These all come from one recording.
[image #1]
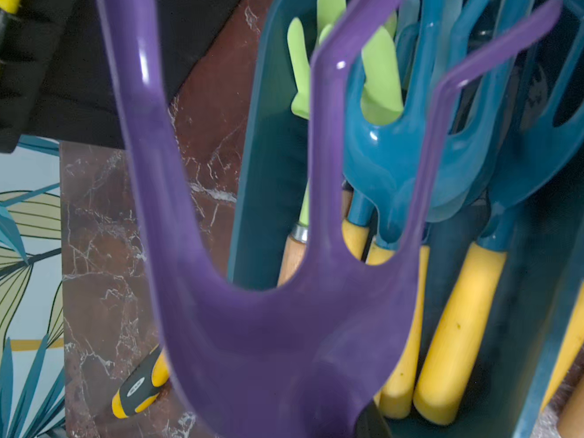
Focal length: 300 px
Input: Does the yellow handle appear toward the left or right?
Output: right
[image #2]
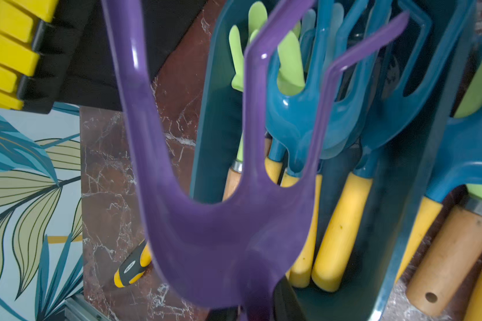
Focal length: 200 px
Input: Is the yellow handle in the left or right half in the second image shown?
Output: right
